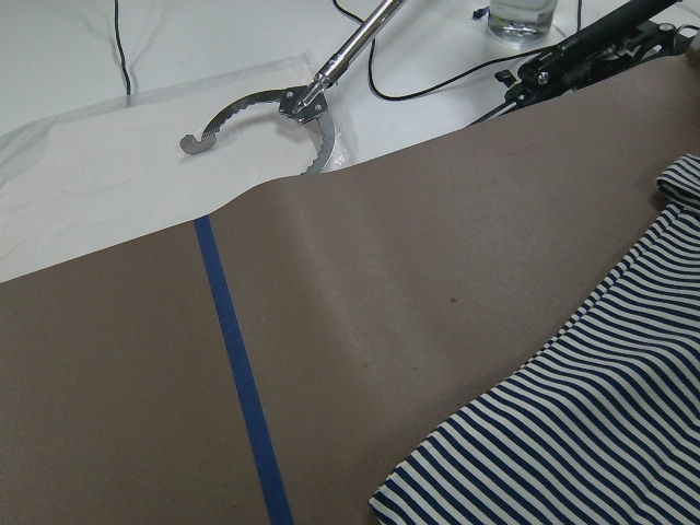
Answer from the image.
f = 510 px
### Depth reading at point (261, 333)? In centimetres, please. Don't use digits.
twenty-eight centimetres

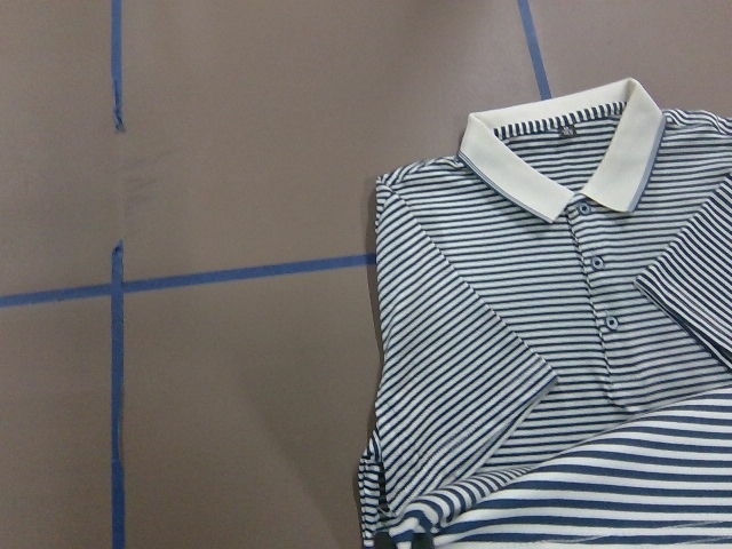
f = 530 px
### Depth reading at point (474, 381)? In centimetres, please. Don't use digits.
forty-three centimetres

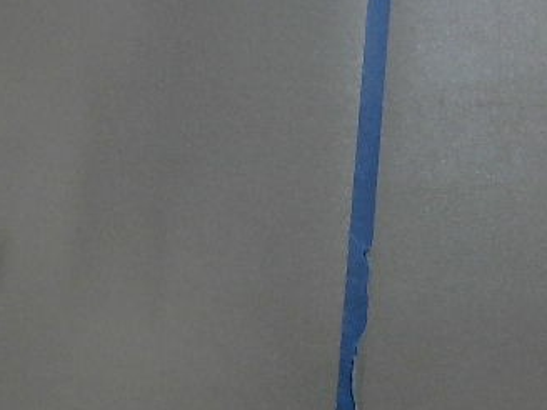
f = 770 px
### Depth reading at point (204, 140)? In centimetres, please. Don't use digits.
thirty-four centimetres

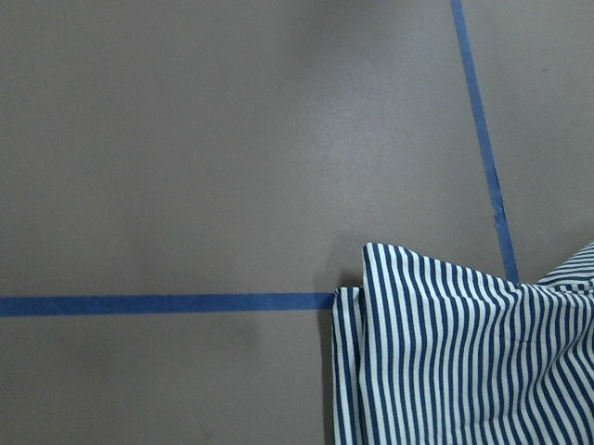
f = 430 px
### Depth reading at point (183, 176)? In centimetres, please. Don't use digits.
twenty-six centimetres

